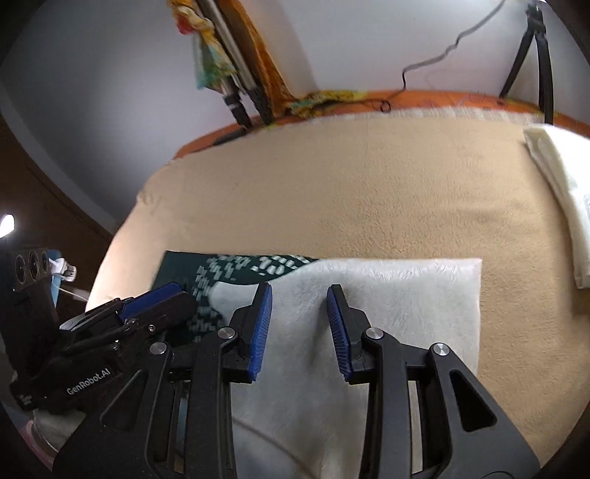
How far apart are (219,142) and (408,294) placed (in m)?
0.386

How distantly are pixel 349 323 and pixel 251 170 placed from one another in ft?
0.761

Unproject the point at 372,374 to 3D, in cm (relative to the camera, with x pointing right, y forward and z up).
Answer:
(2.7, 6.5, -4.9)

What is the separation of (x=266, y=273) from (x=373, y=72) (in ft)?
1.185

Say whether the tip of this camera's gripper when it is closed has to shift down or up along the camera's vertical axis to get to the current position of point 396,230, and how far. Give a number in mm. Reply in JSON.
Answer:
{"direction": "up", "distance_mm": 41}

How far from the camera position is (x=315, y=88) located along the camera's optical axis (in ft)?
1.130

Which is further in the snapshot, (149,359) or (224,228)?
(224,228)

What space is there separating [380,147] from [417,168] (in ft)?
0.158

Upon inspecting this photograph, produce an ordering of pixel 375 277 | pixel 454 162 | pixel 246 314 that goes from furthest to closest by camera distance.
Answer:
pixel 454 162 > pixel 375 277 > pixel 246 314

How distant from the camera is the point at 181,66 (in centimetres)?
33.4

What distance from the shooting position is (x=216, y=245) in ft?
0.732

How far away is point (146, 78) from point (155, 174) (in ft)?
0.846

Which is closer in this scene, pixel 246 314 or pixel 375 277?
pixel 246 314

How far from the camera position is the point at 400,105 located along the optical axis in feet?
0.853

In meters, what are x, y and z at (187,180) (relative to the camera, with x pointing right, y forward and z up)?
(-0.176, 0.332, 0.091)

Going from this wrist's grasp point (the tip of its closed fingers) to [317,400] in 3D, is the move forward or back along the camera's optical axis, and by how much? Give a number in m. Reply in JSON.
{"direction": "back", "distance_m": 0.023}

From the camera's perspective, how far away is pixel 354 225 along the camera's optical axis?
0.174 m

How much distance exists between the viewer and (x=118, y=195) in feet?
2.969

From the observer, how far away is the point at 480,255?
0.121 meters

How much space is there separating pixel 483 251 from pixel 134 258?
0.421 meters

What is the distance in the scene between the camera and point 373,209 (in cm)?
17.5

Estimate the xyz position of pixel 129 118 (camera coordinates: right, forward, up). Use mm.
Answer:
(-497, 470, 355)

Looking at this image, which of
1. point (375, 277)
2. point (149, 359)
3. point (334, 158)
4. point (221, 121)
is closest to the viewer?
point (149, 359)

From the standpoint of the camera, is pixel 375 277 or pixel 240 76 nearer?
pixel 375 277

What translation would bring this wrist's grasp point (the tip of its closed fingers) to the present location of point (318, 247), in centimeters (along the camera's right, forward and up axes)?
(1.7, 4.7, 2.8)

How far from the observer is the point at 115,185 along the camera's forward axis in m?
0.831

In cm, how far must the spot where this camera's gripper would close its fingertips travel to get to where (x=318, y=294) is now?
1.8
